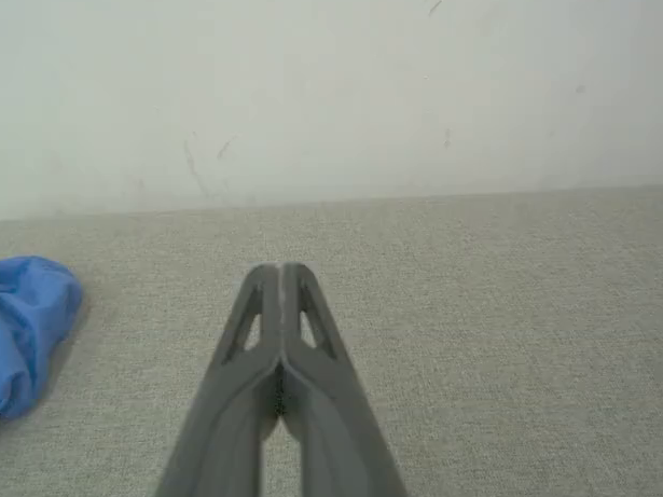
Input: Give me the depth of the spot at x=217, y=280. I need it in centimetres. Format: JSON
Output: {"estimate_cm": 35}
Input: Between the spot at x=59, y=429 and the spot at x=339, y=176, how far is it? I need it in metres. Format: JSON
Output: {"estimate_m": 0.38}
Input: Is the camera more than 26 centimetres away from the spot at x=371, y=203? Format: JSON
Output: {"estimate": true}
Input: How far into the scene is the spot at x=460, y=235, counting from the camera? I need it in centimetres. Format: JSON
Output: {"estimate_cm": 39}
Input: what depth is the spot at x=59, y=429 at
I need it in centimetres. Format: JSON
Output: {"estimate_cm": 25}
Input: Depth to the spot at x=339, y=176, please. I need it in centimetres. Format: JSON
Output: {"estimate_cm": 57}
